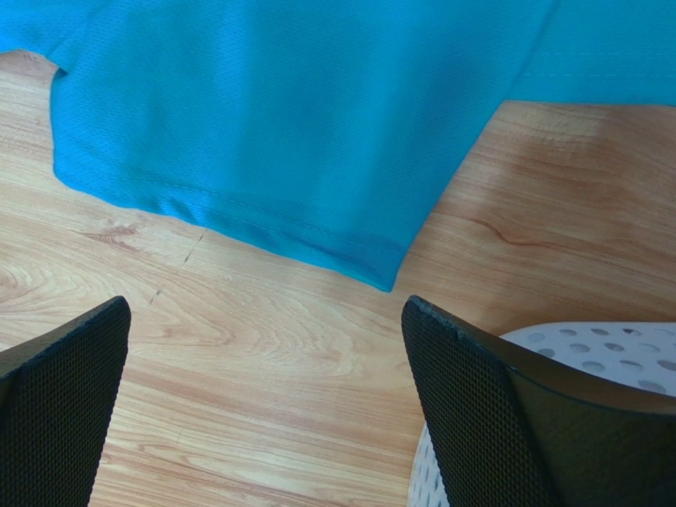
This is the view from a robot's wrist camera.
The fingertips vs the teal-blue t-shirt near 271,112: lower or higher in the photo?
lower

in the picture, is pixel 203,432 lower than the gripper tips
yes

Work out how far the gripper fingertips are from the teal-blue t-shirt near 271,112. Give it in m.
0.068

